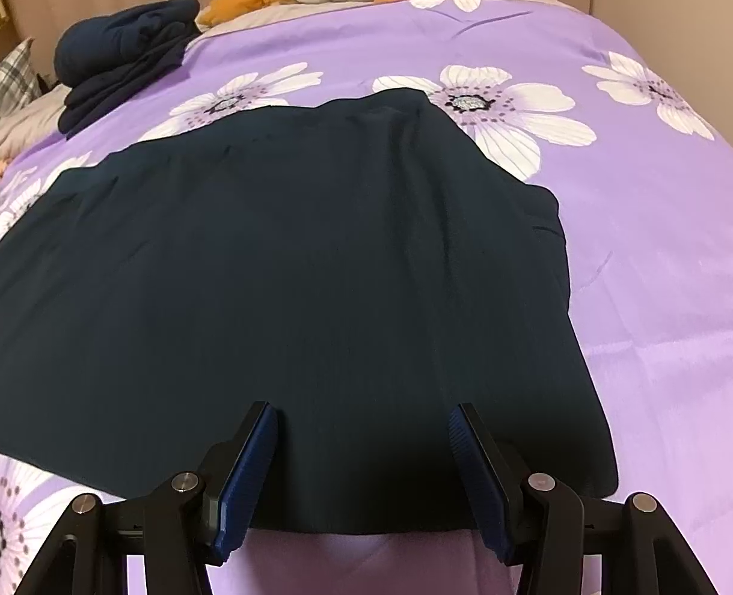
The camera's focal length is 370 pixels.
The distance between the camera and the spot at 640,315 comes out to 15.8 cm.
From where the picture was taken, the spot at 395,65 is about 41.5 cm away.
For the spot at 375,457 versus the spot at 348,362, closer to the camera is the spot at 375,457.
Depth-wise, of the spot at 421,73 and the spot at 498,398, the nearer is the spot at 498,398.
